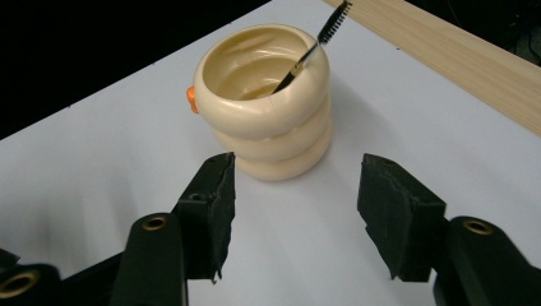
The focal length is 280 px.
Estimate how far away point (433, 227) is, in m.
0.070
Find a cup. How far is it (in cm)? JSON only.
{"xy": [268, 101], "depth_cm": 17.9}
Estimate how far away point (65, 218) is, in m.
0.286
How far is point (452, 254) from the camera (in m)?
0.063
